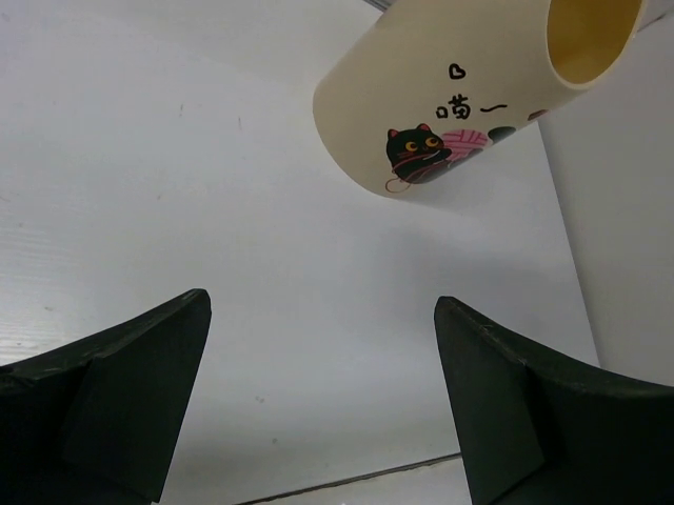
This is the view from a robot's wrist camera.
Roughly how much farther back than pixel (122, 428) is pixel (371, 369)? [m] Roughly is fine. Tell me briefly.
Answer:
I'd say 0.37m.
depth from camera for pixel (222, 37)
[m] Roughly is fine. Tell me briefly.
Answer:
0.48m or so.
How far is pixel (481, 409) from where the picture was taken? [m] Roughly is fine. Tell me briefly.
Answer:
I'd say 0.10m.
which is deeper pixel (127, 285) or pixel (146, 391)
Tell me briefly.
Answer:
The farther one is pixel (127, 285).
